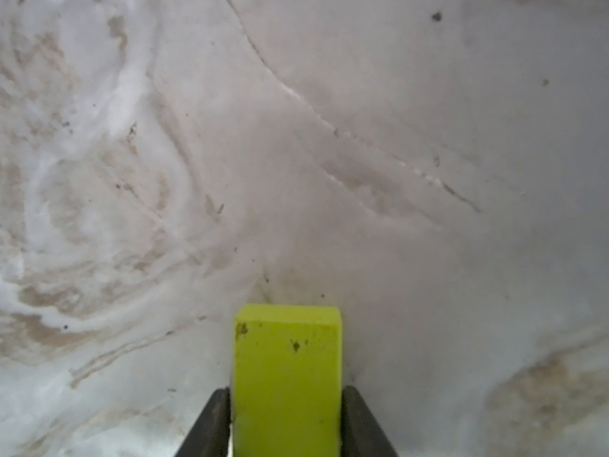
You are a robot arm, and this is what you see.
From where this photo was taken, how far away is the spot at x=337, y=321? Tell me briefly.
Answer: It's about 84 millimeters away.
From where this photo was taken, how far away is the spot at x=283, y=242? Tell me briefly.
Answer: It's about 97 millimeters away.
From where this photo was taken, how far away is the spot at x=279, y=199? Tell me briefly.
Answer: It's about 96 millimeters away.
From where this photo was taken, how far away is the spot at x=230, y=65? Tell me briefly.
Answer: It's about 95 millimeters away.
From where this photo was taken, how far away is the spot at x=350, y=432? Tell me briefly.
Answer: It's about 77 millimeters away.
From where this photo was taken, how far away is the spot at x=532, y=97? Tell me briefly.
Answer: It's about 92 millimeters away.
